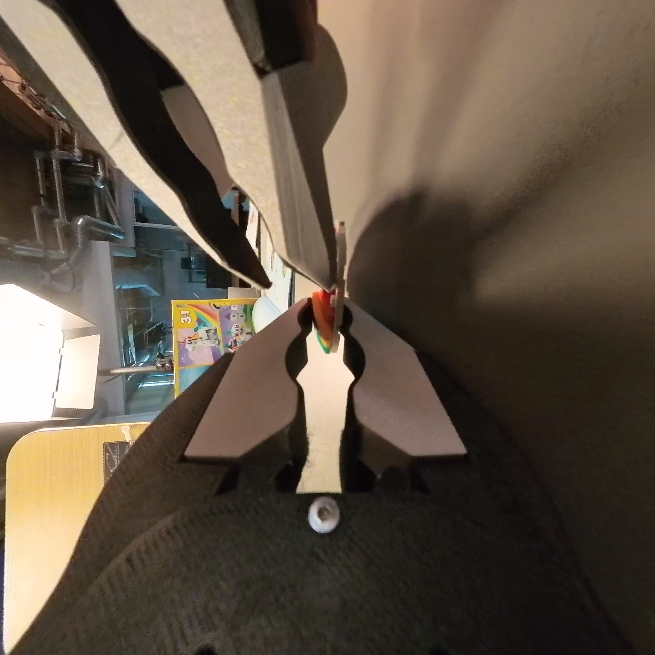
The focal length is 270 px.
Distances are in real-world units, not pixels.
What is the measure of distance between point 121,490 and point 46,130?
18.328 ft

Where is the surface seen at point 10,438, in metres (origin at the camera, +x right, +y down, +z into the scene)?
(-3.489, 1.223, 3.027)

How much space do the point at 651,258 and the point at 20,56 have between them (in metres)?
0.16

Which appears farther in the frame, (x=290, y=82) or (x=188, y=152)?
(x=188, y=152)

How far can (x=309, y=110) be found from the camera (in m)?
0.06

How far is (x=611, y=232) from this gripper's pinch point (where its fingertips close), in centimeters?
11.3

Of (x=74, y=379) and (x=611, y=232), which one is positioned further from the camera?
(x=74, y=379)

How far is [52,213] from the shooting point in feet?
12.45

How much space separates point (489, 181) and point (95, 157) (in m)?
5.97

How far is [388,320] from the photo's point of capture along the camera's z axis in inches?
4.91

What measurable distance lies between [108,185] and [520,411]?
6.11 m

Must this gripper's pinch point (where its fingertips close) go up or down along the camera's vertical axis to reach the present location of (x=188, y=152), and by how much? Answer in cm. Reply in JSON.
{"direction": "up", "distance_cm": 4.5}

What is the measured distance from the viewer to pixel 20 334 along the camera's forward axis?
507 millimetres

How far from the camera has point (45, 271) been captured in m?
3.41

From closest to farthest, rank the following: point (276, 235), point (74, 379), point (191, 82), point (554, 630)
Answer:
point (554, 630) → point (191, 82) → point (276, 235) → point (74, 379)

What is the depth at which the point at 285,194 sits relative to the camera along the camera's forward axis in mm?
72

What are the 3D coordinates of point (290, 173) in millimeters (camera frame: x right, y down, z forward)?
(-9, -38, 68)

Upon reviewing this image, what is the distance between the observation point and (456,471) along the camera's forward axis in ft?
0.20

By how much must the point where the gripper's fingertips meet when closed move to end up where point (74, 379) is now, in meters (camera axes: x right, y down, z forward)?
(-0.590, 0.136, 0.488)

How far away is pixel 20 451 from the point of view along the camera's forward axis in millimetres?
410

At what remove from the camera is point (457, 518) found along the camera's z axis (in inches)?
1.97

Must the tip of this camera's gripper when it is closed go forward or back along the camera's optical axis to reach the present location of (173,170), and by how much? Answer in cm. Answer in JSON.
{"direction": "back", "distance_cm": 6.2}

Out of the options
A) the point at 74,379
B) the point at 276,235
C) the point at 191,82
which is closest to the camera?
the point at 191,82

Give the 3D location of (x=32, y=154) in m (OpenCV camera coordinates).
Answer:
(-3.946, -2.321, 3.677)

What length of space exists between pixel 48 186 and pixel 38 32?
568.0 cm

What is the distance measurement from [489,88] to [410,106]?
3.9 cm

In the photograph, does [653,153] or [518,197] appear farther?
[518,197]
